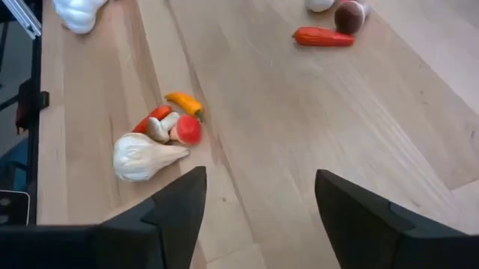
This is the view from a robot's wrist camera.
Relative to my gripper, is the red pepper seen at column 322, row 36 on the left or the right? Right.
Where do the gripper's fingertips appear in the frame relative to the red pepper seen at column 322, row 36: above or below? Below.
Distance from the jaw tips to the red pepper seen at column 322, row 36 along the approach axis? Approx. 15.0 cm.
